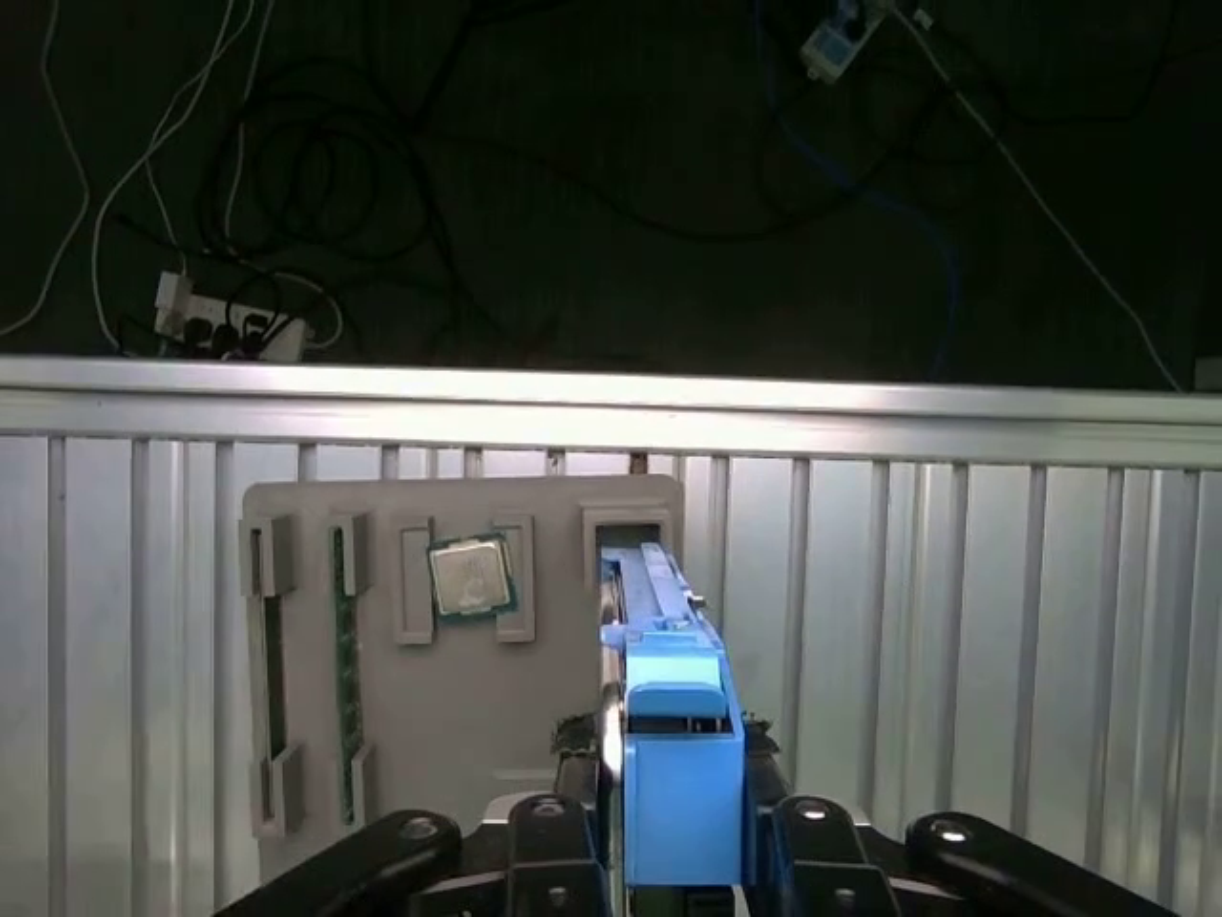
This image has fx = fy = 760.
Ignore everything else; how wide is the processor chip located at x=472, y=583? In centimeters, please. approximately 3.4 centimeters
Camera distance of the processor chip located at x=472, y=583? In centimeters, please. approximately 34.5 centimeters
